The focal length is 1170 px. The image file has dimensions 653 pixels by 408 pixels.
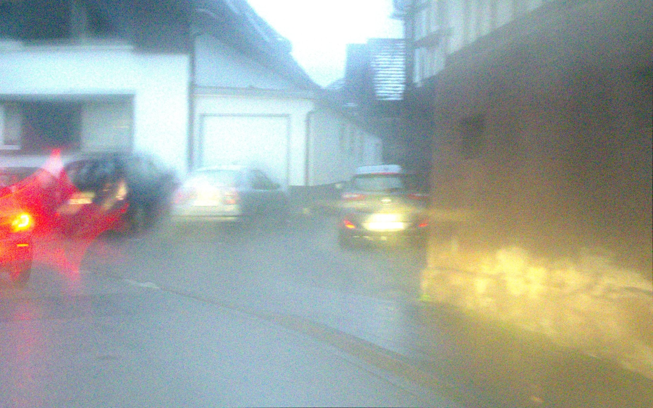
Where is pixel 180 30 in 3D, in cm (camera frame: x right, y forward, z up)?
(-357, 2890, 417)

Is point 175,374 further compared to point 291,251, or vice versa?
point 291,251

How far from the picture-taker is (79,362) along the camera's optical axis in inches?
372

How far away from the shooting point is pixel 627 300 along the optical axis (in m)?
8.37

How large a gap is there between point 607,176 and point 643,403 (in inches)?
73.6

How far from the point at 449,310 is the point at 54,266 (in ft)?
17.8

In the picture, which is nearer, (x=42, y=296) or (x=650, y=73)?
(x=650, y=73)

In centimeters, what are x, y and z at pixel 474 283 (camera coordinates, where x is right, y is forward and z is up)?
(154, 1193, -84)

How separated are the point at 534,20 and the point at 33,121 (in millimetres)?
21976

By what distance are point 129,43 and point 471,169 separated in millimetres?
18593

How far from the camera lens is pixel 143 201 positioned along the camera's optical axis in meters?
24.6

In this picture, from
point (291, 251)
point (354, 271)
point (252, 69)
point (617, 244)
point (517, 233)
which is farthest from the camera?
point (252, 69)

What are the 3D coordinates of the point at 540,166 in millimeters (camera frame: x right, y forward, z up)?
(1892, 10175, 288)

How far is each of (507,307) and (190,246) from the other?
38.7 ft

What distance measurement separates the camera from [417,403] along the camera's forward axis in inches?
312

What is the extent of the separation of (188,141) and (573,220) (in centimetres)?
2021

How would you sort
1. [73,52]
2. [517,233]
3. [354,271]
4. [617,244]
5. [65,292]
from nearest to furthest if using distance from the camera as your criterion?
[617,244], [517,233], [65,292], [354,271], [73,52]

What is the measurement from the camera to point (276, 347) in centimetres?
1037

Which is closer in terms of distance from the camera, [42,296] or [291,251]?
[42,296]

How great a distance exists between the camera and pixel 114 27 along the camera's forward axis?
29.4 m

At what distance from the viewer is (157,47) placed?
29.1 m

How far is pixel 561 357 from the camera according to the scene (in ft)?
30.5

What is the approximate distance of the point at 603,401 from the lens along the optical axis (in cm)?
821
